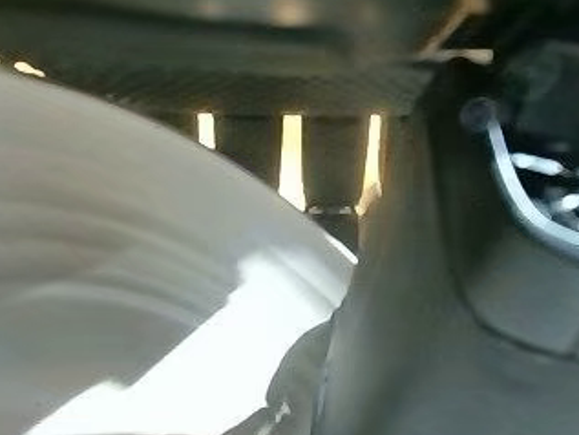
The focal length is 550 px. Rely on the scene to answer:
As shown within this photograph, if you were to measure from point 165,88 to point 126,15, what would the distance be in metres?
0.012

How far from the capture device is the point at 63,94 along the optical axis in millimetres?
83

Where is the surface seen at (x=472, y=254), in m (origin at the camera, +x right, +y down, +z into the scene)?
(0.014, 0.003, 0.042)

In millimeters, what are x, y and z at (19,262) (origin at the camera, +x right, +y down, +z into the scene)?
(-43, 7, 90)

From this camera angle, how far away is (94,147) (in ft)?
0.286

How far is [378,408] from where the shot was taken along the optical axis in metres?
0.055

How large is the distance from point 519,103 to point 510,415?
0.095 ft

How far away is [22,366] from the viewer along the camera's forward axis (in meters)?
0.088

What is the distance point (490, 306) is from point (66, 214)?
6.9cm

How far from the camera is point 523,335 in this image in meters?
0.044

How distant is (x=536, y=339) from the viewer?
0.146 ft

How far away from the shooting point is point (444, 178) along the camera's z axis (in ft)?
0.146

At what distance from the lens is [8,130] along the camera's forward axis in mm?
83

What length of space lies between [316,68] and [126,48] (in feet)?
0.060

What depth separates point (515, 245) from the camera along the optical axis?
0.132 ft

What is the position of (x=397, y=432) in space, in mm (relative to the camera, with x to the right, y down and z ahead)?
(11, 22, 55)
